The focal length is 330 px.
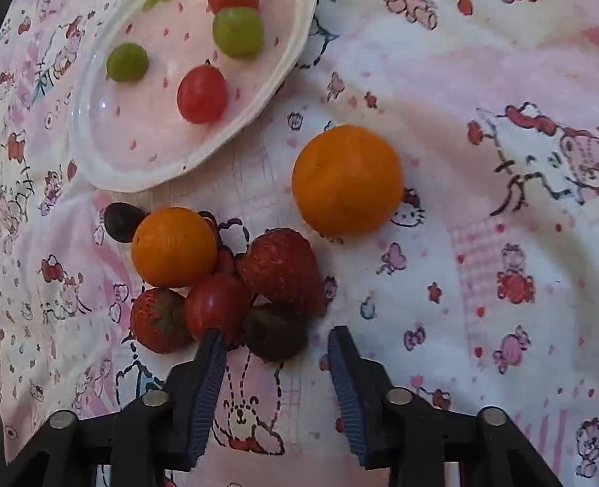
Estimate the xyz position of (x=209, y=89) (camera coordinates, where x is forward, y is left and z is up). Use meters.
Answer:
(0.155, 0.046, 0.082)

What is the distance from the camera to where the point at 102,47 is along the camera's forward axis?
197 mm

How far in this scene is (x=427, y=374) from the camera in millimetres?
108

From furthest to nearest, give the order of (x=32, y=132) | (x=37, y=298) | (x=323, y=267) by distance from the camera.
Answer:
(x=32, y=132) > (x=37, y=298) > (x=323, y=267)

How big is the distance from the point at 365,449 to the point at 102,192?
225mm

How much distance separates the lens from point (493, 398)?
3.78 inches

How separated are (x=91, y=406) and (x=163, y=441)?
154 mm

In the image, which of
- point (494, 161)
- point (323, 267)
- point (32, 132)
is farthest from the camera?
point (32, 132)

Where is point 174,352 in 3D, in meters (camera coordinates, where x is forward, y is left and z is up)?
(0.145, 0.061, -0.053)

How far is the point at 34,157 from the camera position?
23.8 cm

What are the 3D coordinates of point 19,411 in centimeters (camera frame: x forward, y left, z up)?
(20.3, 28.0, -16.9)

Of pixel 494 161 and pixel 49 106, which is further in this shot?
pixel 49 106

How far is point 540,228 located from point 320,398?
105mm

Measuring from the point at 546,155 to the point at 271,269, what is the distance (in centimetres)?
11.6

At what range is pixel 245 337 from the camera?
12.9 cm

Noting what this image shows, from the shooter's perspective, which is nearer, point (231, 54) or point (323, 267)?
point (323, 267)

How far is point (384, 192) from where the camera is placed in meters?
0.108

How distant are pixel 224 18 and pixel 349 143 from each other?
0.371 ft

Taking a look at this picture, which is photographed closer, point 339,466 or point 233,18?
point 339,466

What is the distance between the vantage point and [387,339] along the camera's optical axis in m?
0.119

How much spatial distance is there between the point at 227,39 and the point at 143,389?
0.197 meters

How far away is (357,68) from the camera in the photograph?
0.426ft

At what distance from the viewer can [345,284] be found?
0.130 metres
